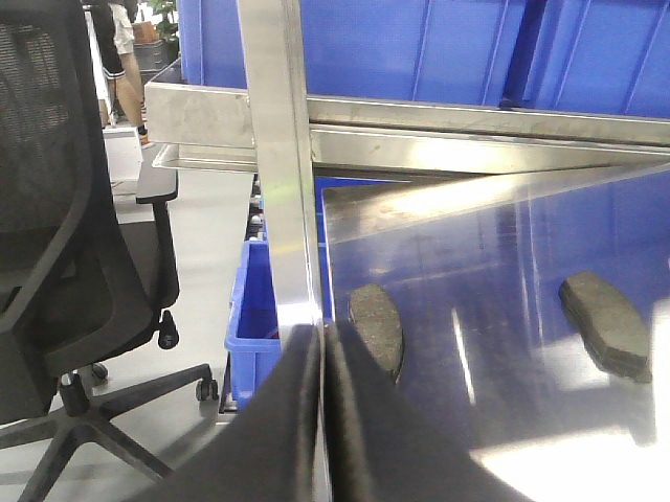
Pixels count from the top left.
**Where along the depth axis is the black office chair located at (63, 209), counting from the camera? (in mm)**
Somewhere near 803 mm.

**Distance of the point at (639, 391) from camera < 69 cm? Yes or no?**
Yes.

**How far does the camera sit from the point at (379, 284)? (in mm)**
Its depth is about 419 mm.

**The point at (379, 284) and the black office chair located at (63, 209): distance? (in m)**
About 0.594 m, straight-line.

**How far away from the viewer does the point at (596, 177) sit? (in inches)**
Maybe 23.7 in.

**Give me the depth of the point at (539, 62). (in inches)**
Its depth is about 27.0 in.

